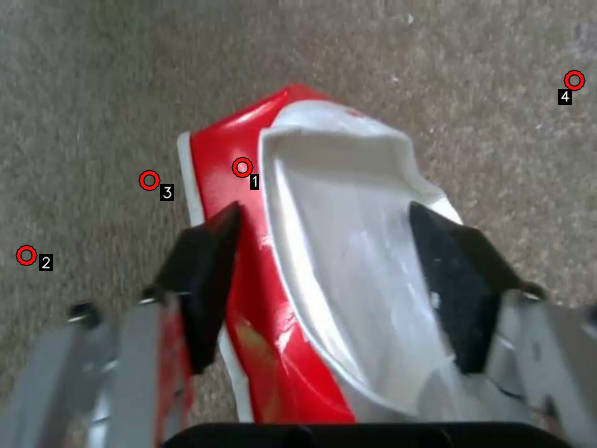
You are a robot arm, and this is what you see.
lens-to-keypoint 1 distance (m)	0.125
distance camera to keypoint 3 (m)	0.148
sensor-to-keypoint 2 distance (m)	0.137
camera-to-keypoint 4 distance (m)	0.157
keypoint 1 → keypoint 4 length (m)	0.174
